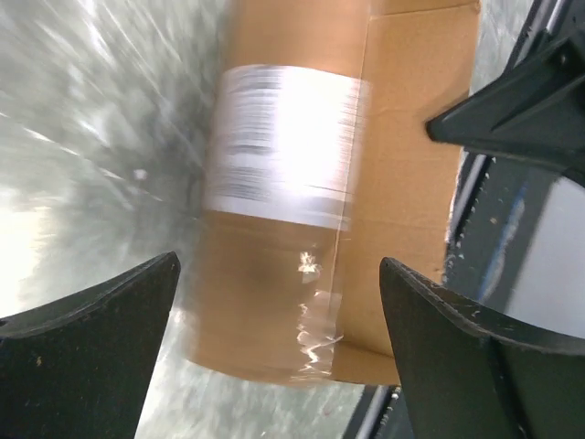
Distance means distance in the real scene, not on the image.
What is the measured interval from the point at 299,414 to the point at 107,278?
18.9cm

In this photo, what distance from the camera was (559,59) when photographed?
189mm

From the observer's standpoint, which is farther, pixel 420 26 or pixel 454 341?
pixel 420 26

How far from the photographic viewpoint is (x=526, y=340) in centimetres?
6.6

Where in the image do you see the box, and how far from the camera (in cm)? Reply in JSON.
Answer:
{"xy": [402, 183], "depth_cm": 21.4}

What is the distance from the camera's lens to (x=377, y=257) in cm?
21.3

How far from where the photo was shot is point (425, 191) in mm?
212

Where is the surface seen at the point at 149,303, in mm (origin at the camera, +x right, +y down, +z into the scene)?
(-48, 28, 120)

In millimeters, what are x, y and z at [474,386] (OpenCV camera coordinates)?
(37, 33, 72)

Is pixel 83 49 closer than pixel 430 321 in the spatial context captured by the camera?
No

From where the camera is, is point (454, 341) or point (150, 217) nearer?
point (454, 341)

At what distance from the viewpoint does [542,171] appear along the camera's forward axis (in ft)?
1.376

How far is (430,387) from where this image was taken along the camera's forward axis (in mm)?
94

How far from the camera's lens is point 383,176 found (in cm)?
21.5

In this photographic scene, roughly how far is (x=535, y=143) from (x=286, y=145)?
0.137 meters

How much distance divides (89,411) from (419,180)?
192mm

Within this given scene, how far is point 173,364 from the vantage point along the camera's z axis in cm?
24.4

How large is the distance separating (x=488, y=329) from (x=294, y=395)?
25.0 centimetres
